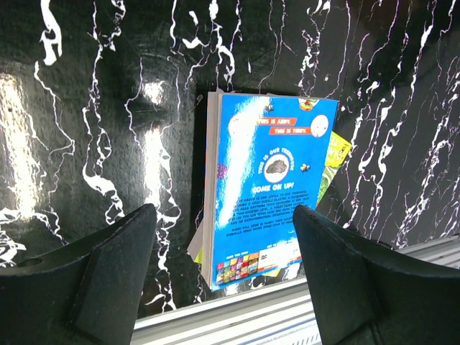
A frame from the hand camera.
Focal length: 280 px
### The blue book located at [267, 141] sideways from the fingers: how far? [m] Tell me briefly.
Just about 0.035 meters to the right.

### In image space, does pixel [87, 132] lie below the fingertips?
No.

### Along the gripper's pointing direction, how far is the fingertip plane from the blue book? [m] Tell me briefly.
0.112 meters from the fingertips.

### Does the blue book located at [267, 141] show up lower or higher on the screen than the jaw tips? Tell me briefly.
The blue book located at [267, 141] is higher in the 2D image.

